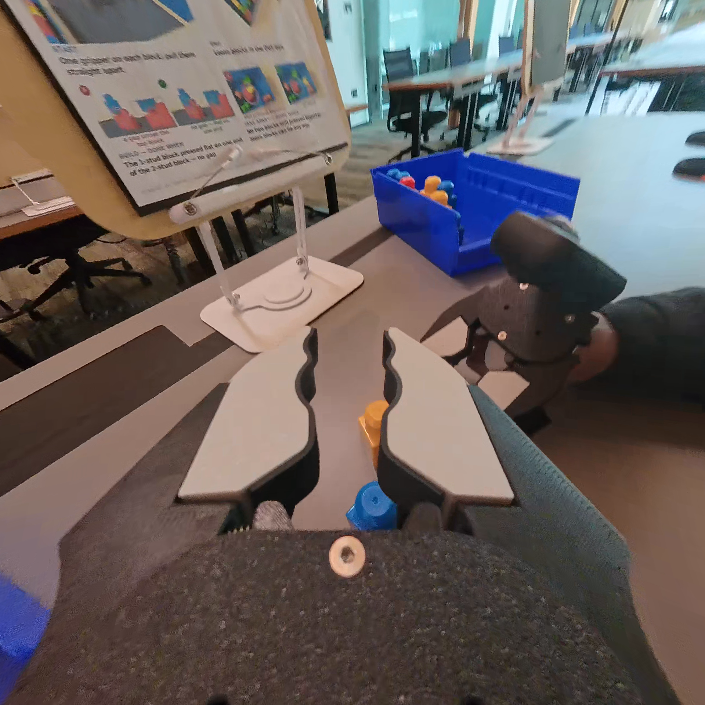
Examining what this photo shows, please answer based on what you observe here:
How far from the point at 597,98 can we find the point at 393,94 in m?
1.788

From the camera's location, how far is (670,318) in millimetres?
236

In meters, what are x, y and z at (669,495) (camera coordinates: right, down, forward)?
(0.240, 0.108, 0.223)

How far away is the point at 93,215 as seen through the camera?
258mm

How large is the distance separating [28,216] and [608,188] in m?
1.801

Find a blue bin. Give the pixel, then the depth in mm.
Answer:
(473, 217), 618 mm

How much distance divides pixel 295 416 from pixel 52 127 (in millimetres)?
330

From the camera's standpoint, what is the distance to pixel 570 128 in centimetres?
115.6

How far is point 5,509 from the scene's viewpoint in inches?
10.37

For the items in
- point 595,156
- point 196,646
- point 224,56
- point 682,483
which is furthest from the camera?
point 595,156

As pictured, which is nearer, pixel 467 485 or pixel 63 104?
pixel 467 485

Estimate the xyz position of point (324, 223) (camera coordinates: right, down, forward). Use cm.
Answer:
(-6.5, -29.3, 67.1)

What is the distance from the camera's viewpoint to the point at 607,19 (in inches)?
184.25

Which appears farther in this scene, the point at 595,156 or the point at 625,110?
the point at 625,110

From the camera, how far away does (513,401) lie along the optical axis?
21.0cm

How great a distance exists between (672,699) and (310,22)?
542mm

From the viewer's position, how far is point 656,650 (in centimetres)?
16.9

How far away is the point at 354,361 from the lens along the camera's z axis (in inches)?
14.01
